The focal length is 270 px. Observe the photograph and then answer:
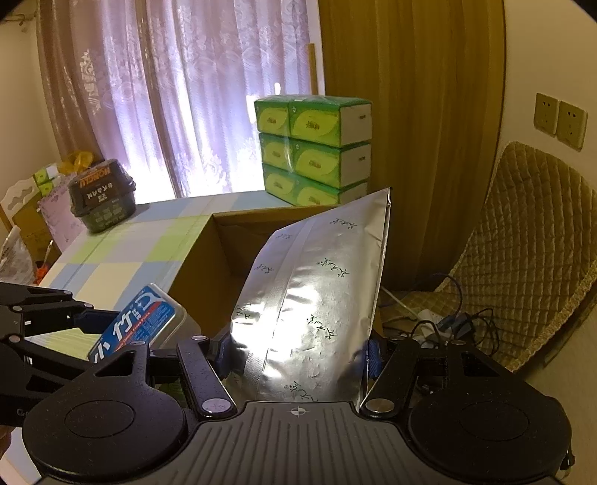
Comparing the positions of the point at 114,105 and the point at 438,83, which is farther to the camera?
the point at 114,105

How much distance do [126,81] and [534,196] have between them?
6.118 ft

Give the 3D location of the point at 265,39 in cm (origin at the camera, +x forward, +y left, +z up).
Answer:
(108.9, 16.2, 110.5)

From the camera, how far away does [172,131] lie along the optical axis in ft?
4.52

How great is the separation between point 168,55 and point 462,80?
141.5 centimetres

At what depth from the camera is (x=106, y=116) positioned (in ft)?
4.19

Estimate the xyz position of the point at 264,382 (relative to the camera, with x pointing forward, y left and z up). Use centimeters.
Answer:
(10.1, 1.3, -4.8)

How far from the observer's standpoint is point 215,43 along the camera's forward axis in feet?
3.61

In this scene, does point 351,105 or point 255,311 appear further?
point 351,105

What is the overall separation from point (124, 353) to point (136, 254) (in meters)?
0.58

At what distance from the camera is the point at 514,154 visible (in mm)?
484

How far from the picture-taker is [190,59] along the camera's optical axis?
44.97 inches

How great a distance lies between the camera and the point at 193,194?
1669mm

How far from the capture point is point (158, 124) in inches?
51.92

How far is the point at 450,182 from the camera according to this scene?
2.306 ft

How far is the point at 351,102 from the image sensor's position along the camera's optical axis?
1.391ft

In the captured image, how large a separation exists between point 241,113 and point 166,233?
3.431 feet

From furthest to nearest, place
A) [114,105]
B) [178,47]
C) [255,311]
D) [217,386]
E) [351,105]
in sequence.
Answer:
1. [114,105]
2. [178,47]
3. [351,105]
4. [255,311]
5. [217,386]

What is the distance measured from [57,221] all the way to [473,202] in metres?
1.75

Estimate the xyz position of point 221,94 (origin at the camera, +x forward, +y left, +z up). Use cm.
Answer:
(130.1, 41.2, 89.0)

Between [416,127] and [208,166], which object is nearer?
[416,127]

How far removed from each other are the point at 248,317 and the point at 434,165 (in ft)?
2.42

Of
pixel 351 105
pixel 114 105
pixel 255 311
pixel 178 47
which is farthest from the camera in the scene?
pixel 114 105
